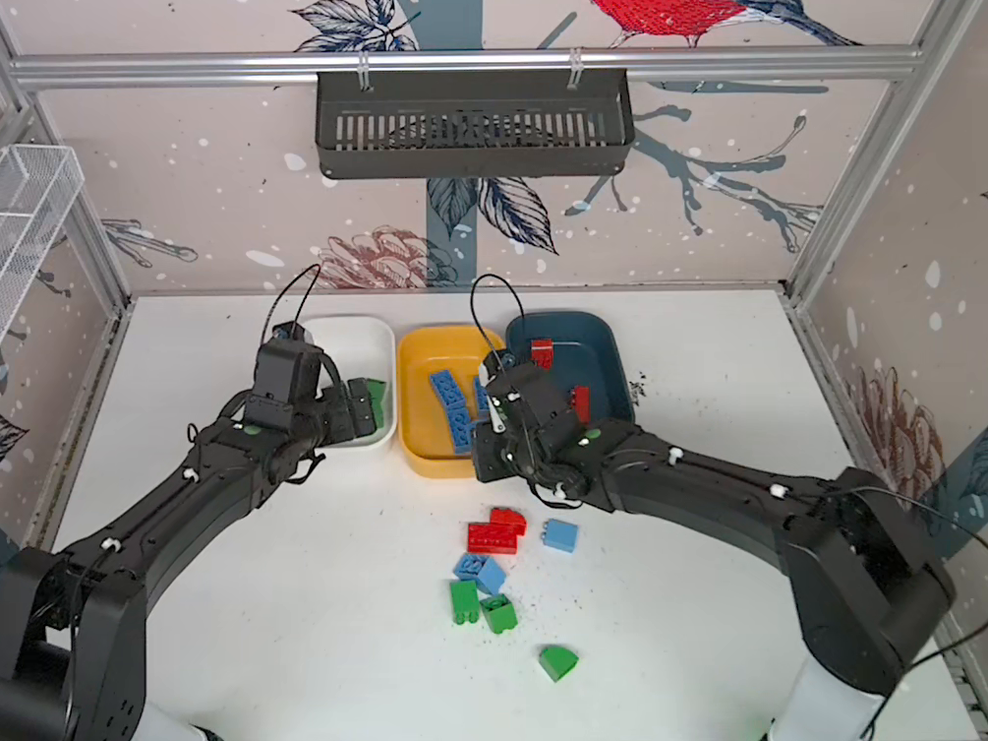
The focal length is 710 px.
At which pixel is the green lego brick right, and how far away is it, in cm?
(558, 661), 82.1 cm
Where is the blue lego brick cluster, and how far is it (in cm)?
(484, 570), 87.6 cm
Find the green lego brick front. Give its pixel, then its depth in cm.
(465, 597), 86.9 cm
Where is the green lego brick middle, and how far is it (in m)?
(499, 615), 0.858 m
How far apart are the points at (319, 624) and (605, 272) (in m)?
0.754
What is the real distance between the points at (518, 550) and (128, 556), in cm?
56.1
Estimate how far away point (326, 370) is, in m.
0.726
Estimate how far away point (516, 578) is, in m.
0.906
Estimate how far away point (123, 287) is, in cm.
125.7
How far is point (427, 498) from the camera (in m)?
0.987
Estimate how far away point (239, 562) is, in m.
0.941
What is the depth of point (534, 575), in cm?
91.3
